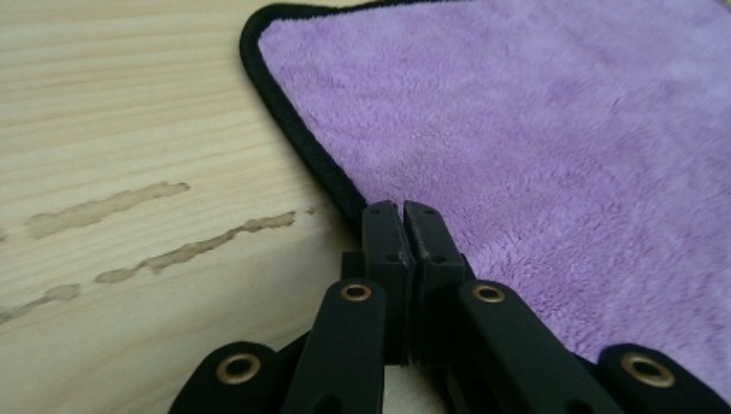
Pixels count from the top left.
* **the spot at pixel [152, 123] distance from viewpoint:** 14.0 cm.
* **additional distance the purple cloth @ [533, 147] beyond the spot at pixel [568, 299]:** 5.0 cm.
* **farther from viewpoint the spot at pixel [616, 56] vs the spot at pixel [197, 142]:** The spot at pixel [616, 56].
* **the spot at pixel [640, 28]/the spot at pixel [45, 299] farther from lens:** The spot at pixel [640, 28].
